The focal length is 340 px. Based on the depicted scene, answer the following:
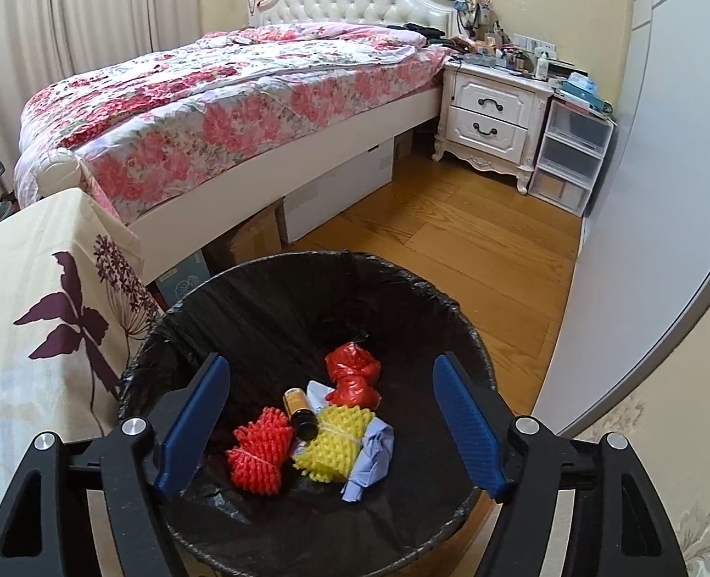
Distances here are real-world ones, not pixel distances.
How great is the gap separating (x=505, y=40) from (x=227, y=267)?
1.839 metres

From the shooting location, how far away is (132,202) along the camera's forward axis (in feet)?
1.936

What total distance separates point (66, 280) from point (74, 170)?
39.3 centimetres

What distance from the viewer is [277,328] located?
330mm

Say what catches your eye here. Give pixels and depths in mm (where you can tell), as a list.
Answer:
- wall panel (661, 225)
- black liner (419, 286): 289 mm
- red foam net (258, 449)
- yellow foam net (331, 443)
- brown bottle (301, 412): 282 mm
- red wrapper (352, 368): 331 mm

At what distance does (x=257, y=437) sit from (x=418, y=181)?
150.4 centimetres

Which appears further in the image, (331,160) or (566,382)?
(331,160)

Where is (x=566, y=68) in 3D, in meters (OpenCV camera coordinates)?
(1.120, -1.104, 1.216)

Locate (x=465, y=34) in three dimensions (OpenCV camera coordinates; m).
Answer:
(0.653, -1.401, 1.434)

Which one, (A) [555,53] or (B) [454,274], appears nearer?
(B) [454,274]

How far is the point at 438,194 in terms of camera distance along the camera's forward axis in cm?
150.2

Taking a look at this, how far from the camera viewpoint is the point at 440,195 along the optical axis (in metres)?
1.494

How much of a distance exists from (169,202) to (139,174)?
0.370 feet

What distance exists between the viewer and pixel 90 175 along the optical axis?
46.3 centimetres

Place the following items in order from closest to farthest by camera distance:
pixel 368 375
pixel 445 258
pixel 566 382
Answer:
pixel 368 375 → pixel 566 382 → pixel 445 258

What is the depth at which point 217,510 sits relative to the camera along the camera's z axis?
0.648 ft

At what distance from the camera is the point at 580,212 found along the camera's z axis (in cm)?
142.3

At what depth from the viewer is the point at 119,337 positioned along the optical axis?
0.953 feet
